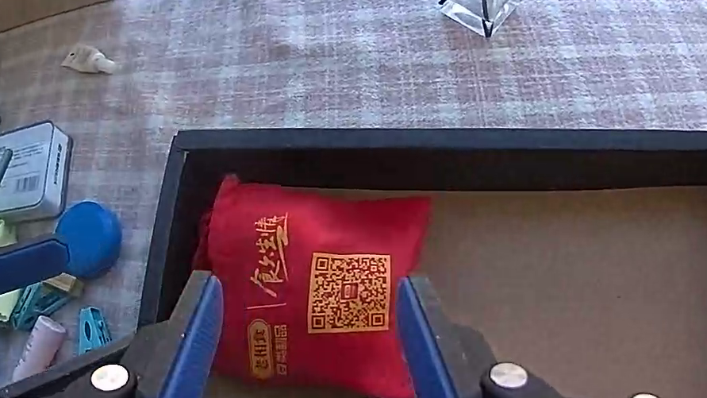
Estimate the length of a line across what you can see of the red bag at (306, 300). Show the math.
Real span ~ 9.1 cm
Opposite edges: (297, 383), (318, 195)
Span in pixels = sqrt((318 - 297)**2 + (383 - 195)**2) = 189 px
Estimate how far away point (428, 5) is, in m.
0.320
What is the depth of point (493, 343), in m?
0.224
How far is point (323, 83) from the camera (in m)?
0.311
